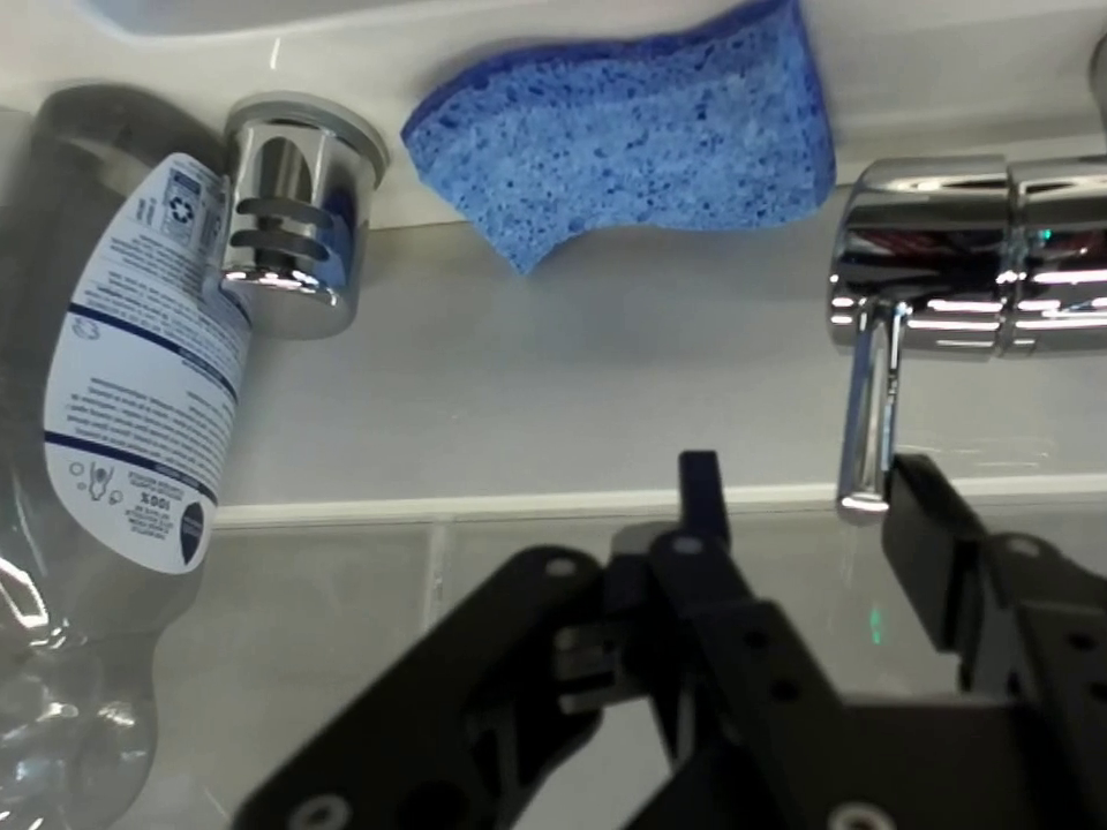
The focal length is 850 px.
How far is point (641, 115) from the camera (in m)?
0.22
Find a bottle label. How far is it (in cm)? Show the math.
Location: (155, 336)
Edges: (112, 549), (188, 155)
Size in pixels = sqrt((188 - 112)^2 + (549 - 155)^2) = 401 px
Actual size ≈ 11.3 cm
Depth = focal length * actual size / size in pixels = 850 * 11.3 / 401 = 24.0 cm
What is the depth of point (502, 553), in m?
0.26
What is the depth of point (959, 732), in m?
0.09
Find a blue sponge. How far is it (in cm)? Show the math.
Location: (662, 130)
Edges: (426, 184), (822, 101)
Size in pixels = sqrt((822 - 426)^2 + (184 - 101)^2) = 405 px
Actual size ≈ 10.8 cm
Depth = focal length * actual size / size in pixels = 850 * 10.8 / 405 = 22.7 cm
